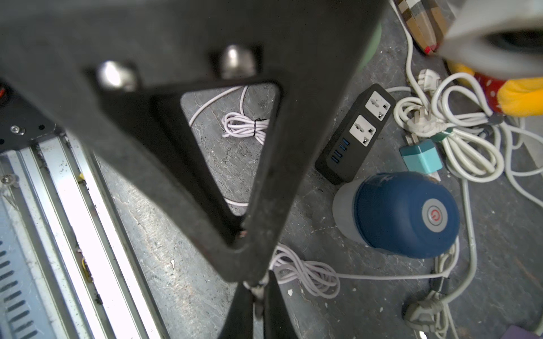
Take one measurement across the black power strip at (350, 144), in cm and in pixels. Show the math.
True size ≈ 16.2 cm
Edges: (328, 180), (385, 90)
Apparent size = √((385 - 328)² + (180 - 90)²) = 107 px
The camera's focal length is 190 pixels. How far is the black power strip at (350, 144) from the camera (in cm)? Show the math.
Distance = focal length × true size / apparent size = 190 × 16.2 / 107 = 28.8 cm
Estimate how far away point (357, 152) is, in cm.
27.4
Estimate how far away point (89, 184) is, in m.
0.232
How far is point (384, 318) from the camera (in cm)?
27.8
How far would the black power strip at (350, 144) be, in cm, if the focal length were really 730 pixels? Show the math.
Distance = focal length × true size / apparent size = 730 × 16.2 / 107 = 110.5 cm
